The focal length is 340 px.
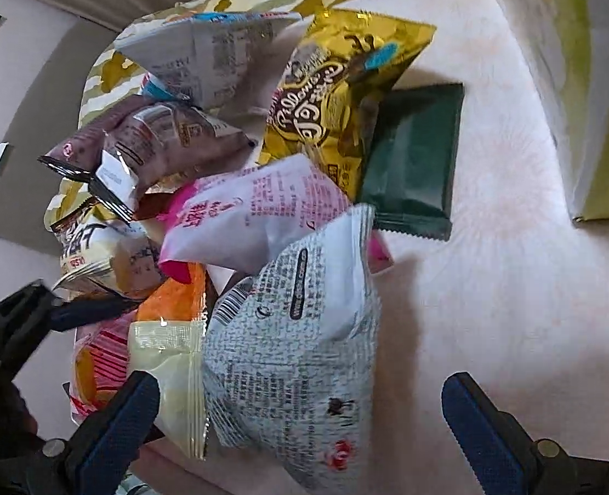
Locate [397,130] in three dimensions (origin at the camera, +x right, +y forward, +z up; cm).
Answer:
(5.0, 17.0, 6.4)

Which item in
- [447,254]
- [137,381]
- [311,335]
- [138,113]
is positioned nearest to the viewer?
[137,381]

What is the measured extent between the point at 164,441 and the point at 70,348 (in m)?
1.175

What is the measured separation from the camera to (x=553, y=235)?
11.9 centimetres

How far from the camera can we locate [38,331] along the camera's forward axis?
162 millimetres

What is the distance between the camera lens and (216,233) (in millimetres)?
147

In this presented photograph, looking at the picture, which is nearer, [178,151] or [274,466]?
[274,466]

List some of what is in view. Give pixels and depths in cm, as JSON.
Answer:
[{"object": "pale tabletop", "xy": [544, 289], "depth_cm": 11.6}, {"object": "dark green packet", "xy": [413, 158], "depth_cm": 16.1}, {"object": "cream packet", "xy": [171, 382], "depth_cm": 14.7}, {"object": "white printed packet", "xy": [297, 354], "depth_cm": 11.2}]

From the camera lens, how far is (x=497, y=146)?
0.145 m

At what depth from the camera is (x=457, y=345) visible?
0.130 metres

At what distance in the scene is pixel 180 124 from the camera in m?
0.208

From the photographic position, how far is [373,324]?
117 mm

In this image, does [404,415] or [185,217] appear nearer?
[404,415]

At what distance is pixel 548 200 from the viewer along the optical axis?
124mm

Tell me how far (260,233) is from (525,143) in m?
0.139

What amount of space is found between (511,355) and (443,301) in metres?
0.040

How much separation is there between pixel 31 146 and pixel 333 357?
140.6 centimetres

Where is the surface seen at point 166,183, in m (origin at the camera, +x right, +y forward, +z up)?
(-0.091, 0.209, 0.044)
